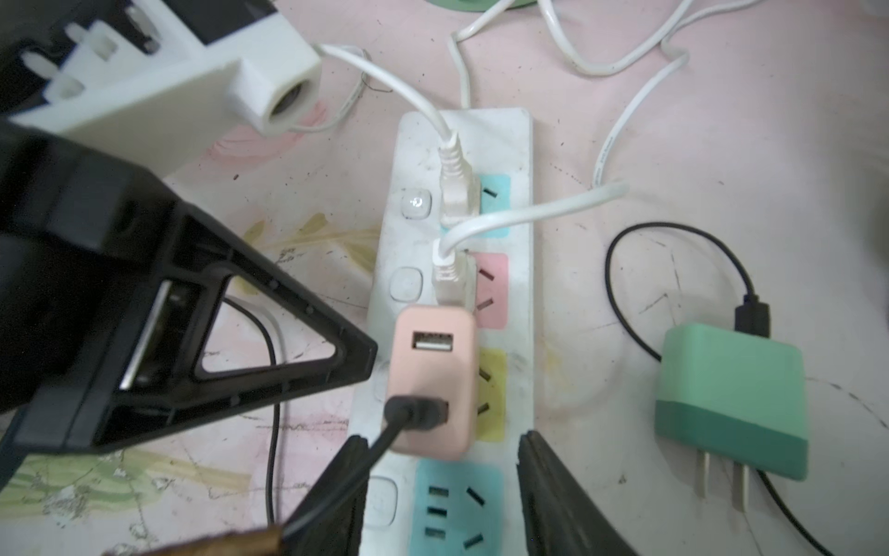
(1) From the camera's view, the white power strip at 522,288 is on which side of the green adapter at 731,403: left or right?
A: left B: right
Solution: A
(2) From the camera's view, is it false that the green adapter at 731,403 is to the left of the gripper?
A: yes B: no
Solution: A
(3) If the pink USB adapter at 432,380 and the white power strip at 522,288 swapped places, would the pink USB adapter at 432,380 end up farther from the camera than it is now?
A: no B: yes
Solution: B
